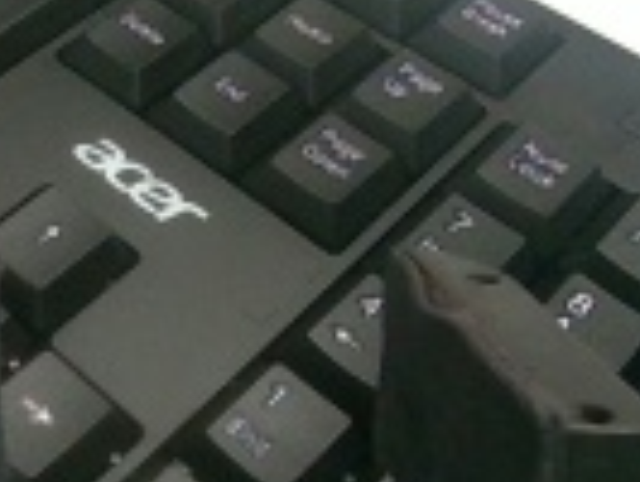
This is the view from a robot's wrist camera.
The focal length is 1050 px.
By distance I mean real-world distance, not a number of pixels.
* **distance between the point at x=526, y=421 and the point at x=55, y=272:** 8 cm.
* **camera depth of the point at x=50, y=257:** 14 cm.
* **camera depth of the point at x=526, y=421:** 8 cm.
